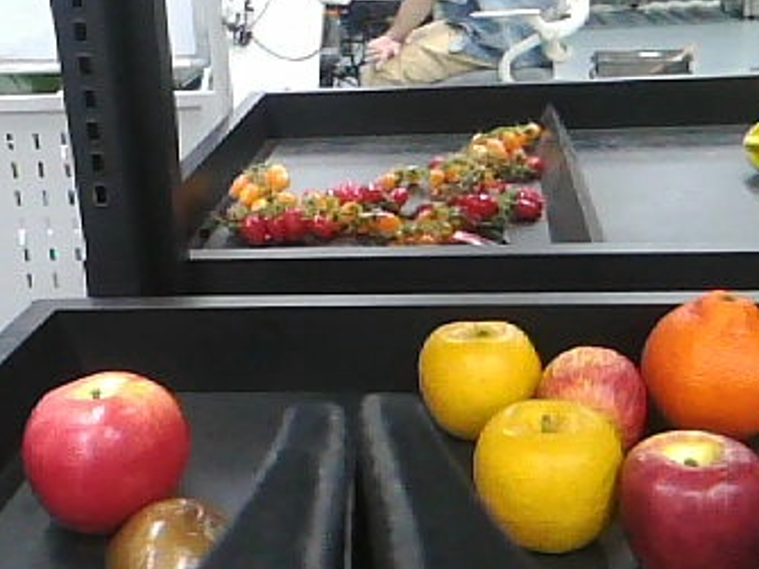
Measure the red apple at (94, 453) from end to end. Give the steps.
Physical span ≈ 9.0 cm
Opposite edges: (33, 484), (179, 411)
Apparent span = √((179 − 33)² + (484 − 411)²) = 163 px
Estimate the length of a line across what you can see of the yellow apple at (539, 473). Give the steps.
Physical span ≈ 7.7 cm
Opposite edges: (475, 462), (615, 487)
Apparent span = √((615 − 475)² + (487 − 462)²) = 142 px
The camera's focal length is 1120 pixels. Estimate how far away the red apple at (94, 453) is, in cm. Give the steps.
Distance = focal length × physical span ÷ apparent span = 1120 × 9.0 ÷ 163 = 61.8 cm
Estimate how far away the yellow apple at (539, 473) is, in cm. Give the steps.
Distance = focal length × physical span ÷ apparent span = 1120 × 7.7 ÷ 142 = 60.7 cm
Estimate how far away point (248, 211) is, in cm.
121.1
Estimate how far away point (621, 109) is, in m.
1.563
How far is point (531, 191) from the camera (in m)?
1.240
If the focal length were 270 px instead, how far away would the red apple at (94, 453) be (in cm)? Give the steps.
Distance = focal length × physical span ÷ apparent span = 270 × 9.0 ÷ 163 = 14.9 cm
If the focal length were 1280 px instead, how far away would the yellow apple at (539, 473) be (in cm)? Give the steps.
Distance = focal length × physical span ÷ apparent span = 1280 × 7.7 ÷ 142 = 69.4 cm
